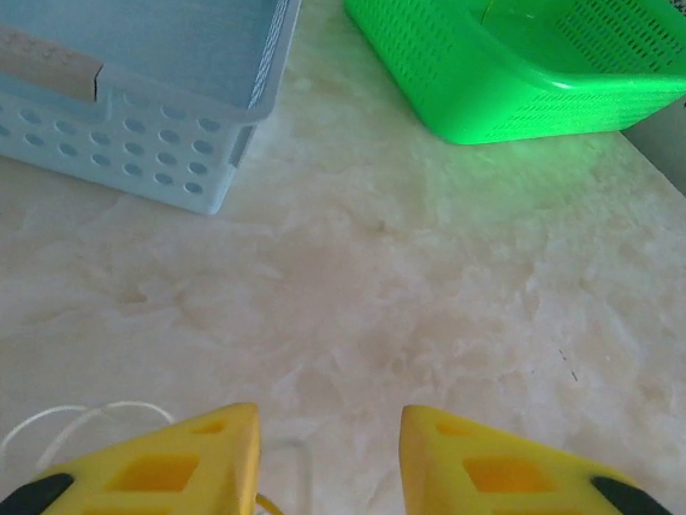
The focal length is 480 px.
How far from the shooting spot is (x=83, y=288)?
208 millimetres

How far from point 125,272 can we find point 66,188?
5.5cm

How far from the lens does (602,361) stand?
0.32m

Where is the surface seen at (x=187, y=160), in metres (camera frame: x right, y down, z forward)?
(-0.072, -0.044, 0.214)

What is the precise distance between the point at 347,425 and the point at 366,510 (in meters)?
0.04

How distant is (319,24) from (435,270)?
9.58 inches

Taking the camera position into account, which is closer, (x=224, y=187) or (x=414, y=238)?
(x=224, y=187)

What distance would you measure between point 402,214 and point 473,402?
0.13 m

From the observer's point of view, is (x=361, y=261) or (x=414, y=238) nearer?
(x=361, y=261)

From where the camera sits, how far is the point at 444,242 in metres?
0.32

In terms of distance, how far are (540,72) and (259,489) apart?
27.3 cm

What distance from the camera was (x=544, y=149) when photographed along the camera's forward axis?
1.439 feet

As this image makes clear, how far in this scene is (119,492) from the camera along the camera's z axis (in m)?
0.06

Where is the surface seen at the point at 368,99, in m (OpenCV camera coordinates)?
(0.020, -0.124, 0.372)

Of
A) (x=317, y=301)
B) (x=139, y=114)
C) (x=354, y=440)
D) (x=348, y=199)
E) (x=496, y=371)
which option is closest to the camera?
(x=139, y=114)

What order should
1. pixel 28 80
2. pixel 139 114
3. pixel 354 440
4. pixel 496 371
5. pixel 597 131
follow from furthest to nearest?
1. pixel 597 131
2. pixel 496 371
3. pixel 354 440
4. pixel 139 114
5. pixel 28 80

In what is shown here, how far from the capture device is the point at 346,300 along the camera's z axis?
26.2cm

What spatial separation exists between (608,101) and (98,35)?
1.235 ft

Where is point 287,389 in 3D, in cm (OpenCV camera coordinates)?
(-2.6, 6.2, 22.2)

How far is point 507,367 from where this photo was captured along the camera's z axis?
0.927 ft

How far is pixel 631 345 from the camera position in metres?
0.34

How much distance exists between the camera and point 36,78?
167 millimetres
